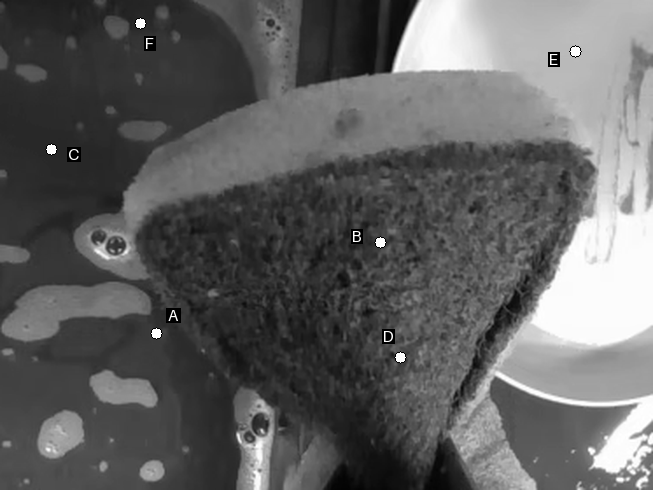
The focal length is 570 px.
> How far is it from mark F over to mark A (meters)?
0.097
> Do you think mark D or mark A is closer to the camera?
mark D
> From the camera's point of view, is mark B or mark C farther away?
mark C
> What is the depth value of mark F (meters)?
0.183
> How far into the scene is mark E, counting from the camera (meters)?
0.201
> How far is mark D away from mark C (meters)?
0.152
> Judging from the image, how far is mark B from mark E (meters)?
0.176
